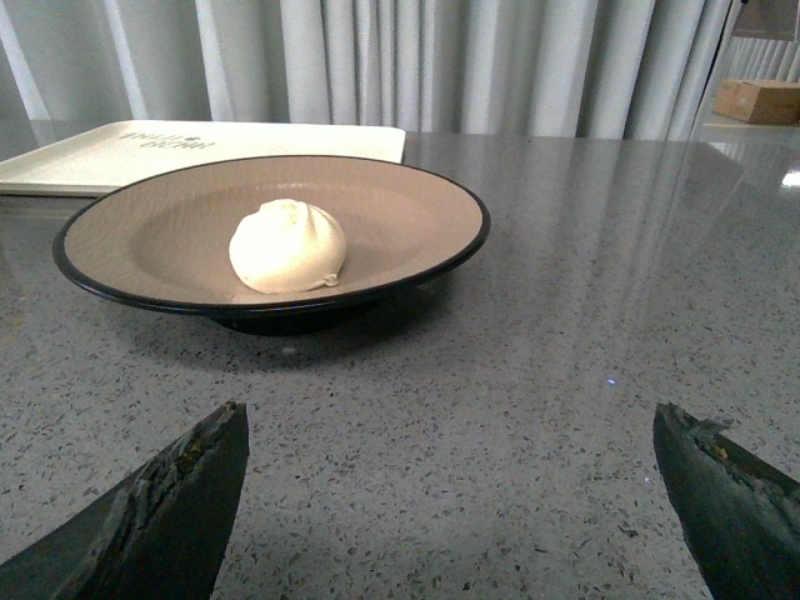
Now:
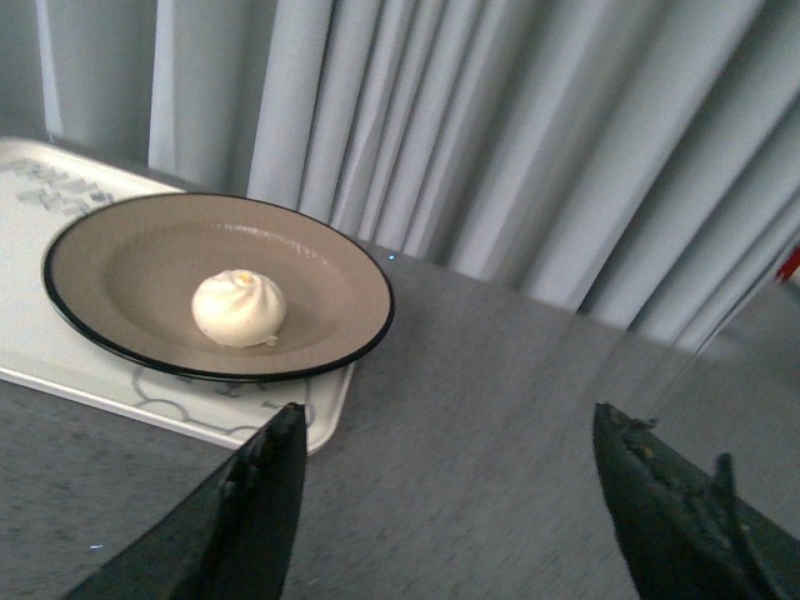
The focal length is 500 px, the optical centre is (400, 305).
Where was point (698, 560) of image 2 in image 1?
on the gripper
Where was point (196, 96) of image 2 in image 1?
[236, 53]
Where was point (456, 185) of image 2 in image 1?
[447, 60]
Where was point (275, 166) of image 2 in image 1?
[306, 88]
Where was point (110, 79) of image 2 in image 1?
[172, 65]
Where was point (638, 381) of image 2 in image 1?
[632, 156]
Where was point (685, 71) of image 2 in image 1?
out of view
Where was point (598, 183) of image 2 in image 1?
[557, 19]
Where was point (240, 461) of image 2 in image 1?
on the gripper
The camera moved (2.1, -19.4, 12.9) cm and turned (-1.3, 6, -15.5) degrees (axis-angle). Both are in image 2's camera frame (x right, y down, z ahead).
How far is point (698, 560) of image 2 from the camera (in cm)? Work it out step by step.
In image 1: it moves with the camera, so can't triangulate
Depth by eye ≈ 6.9 cm
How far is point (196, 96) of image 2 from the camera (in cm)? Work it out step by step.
In image 1: (236, 53)
Lens distortion: small
With the camera's turn undone = (236, 53) rotated by (1.3, -6, 15.5) degrees = (254, -14)
Shift in y = -14 - 96 = -110 px
Pixels from centre = -14 - 305 = -319 px
Depth = (focal length * move down - pixels from centre * move ahead) / shift = (500 * (-19.4) - (-319) * 12.9) / (-110) = (-9700 - (-4115.1)) / (-110) = -5584.9 / (-110) = 50.8 cm
